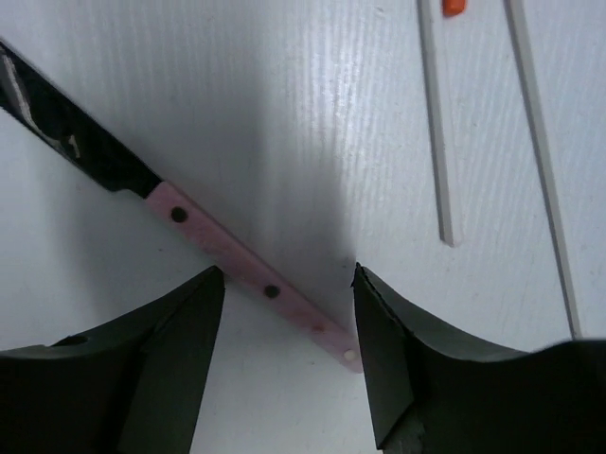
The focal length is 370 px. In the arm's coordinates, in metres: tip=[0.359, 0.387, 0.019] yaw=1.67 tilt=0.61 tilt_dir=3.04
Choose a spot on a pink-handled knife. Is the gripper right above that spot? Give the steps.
Pink-handled knife: pixel (237, 256)
Where the gripper would land: (286, 271)
Error right in the picture ≈ -0.020 m
Error up in the picture ≈ 0.008 m
Picture right, in the arm's axes = (cos(yaw), sin(yaw)) = (cos(1.67), sin(1.67)) = (-0.099, 0.995)
Picture up, in the arm's axes = (-sin(yaw), cos(yaw)) = (-0.995, -0.099)
Move = error right · picture right + error up · picture up = -0.020 · (-0.099, 0.995) + 0.008 · (-0.995, -0.099) = (-0.006, -0.021) m
Target = tip + move = (0.359, 0.387) + (-0.006, -0.021) = (0.353, 0.366) m
Length of the move = √((-0.006)² + (-0.021)²) = 0.022 m
Lined up (within 0.02 m)? 0.022 ≥ 0.02, so no
